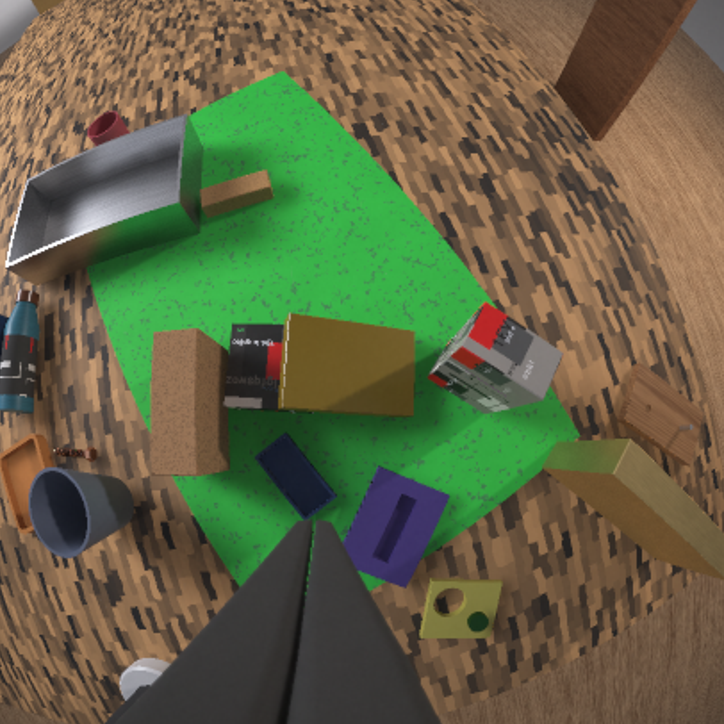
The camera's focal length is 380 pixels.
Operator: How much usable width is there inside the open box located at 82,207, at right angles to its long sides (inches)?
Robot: Roughly 5 inches
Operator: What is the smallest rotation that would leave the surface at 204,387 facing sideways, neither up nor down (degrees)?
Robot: Roughly 1 degree
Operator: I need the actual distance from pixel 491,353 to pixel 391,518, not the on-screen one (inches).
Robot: Roughly 6 inches
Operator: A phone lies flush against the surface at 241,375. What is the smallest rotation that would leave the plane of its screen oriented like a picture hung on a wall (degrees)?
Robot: Roughly 90 degrees
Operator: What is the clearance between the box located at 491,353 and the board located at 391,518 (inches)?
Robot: Roughly 3 inches
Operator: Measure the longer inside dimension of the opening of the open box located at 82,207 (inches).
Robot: Roughly 9 inches
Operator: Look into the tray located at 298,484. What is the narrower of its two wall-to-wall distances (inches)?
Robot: Roughly 1 inch
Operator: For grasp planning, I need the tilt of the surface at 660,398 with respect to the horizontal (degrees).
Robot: Roughly 0 degrees
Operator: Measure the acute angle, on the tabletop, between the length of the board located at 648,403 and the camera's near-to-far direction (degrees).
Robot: Roughly 65 degrees
